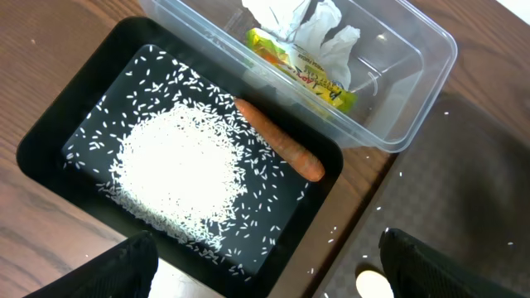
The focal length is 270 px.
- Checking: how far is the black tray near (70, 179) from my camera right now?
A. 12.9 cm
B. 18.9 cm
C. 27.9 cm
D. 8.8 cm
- C
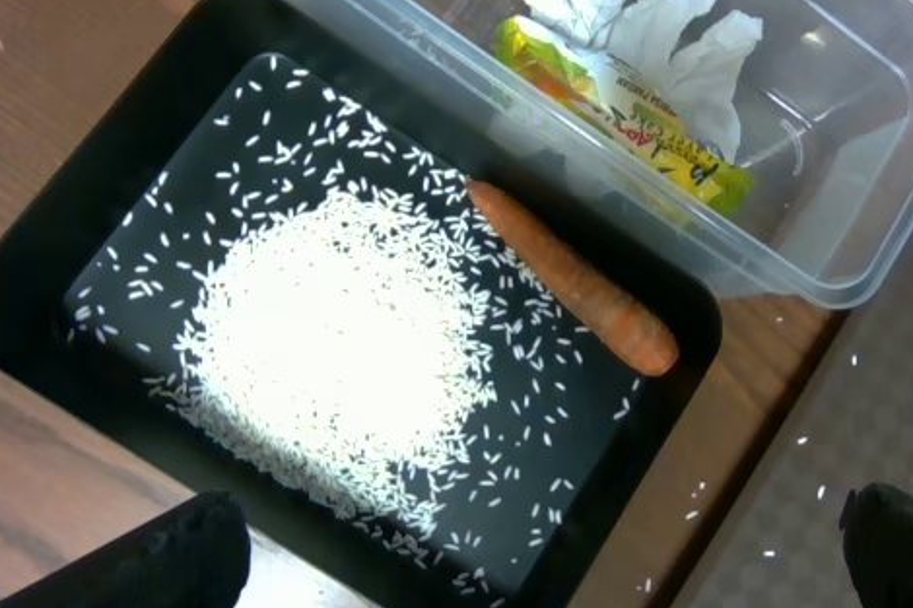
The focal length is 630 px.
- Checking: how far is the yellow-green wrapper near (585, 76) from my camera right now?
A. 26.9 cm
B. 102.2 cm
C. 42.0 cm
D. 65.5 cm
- A
